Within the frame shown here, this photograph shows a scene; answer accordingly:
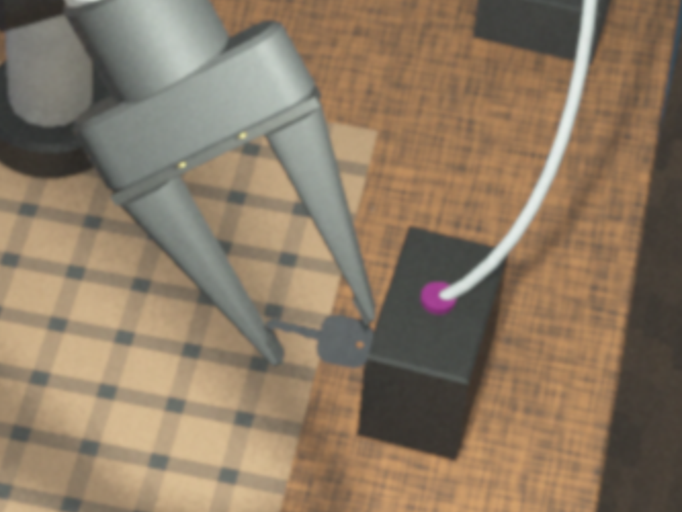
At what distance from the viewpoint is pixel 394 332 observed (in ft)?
5.535

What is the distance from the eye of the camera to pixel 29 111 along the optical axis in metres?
1.835

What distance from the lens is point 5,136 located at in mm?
1837

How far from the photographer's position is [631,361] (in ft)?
9.733

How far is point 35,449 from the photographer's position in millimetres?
1718

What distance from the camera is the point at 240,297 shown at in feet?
4.547
